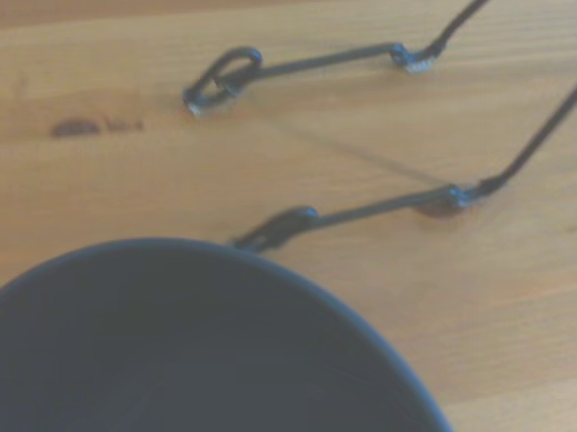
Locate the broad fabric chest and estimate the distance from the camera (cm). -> I don't see the broad fabric chest anywhere in the frame.
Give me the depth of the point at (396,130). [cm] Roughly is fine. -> I'd estimate 31 centimeters.
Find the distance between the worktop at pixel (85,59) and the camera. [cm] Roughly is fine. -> It's about 30 centimeters away.
